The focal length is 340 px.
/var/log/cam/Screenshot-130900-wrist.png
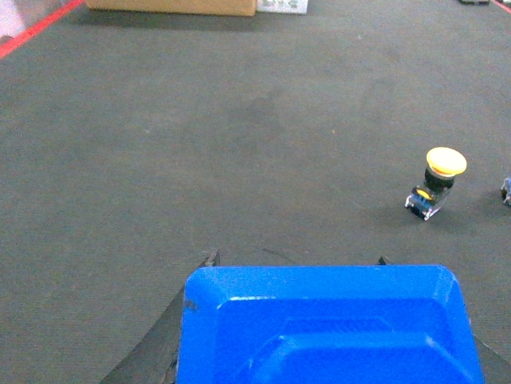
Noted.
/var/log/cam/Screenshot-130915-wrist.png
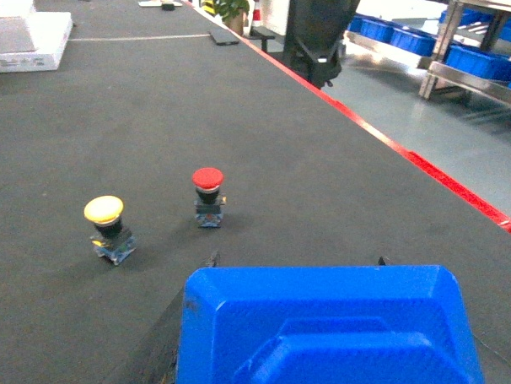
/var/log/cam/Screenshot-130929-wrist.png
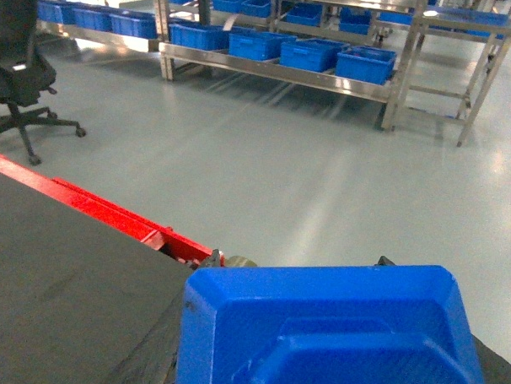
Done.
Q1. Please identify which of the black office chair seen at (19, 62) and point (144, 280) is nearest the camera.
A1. point (144, 280)

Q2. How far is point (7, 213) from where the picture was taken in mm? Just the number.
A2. 496

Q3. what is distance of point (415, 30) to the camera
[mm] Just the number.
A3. 2149

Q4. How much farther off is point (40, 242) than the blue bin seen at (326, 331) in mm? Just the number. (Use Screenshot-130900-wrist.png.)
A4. 312

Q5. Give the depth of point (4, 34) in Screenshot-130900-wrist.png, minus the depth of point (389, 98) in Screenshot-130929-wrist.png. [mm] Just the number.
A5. -1641

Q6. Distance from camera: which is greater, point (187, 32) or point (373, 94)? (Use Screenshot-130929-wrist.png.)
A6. point (187, 32)

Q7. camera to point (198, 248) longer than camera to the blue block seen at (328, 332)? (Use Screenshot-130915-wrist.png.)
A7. Yes

